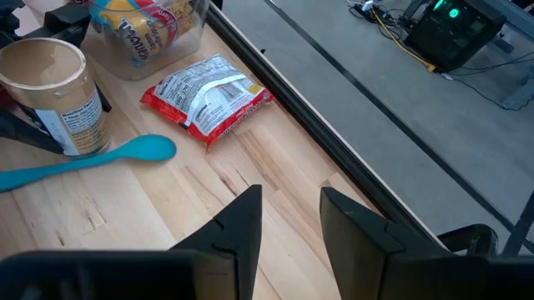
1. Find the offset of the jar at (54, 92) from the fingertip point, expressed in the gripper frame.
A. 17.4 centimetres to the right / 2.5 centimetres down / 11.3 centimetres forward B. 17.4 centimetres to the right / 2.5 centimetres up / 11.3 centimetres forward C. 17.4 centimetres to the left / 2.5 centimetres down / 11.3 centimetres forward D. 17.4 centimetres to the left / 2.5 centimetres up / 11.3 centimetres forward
D. 17.4 centimetres to the left / 2.5 centimetres up / 11.3 centimetres forward
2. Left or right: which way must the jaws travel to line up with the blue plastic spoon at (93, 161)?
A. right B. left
B. left
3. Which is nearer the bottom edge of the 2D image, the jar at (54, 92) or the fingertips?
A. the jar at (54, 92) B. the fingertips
B. the fingertips
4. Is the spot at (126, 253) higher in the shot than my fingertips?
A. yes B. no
B. no
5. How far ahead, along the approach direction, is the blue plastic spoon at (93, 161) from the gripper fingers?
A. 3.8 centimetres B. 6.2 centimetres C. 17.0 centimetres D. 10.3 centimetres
C. 17.0 centimetres
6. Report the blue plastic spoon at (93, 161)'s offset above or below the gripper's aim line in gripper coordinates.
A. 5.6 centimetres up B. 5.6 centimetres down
B. 5.6 centimetres down
